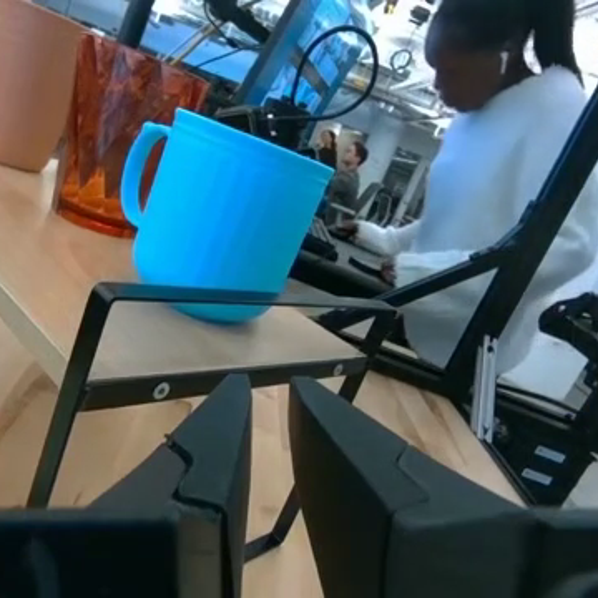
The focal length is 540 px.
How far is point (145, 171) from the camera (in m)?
0.350
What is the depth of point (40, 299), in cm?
22.4
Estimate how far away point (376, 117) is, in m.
4.400
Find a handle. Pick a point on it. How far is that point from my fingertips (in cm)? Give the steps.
Where the fingertips would meet: pixel (272, 399), depth ~ 11.0 cm
Handle: pixel (153, 132), depth ~ 30.9 cm
Forward = object depth - fingertip depth = 30.9 - 11.0 = 19.9 cm
Right of the fingertips ~ -4.9 cm
Down from the fingertips ~ -11.8 cm
Total distance = sqrt(forward**2 + right**2 + down**2) = sqrt(19.9**2 + (-4.9)**2 + (-11.8)**2) = 23.6 cm
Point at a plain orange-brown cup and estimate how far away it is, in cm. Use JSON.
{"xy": [30, 49], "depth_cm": 40.4}
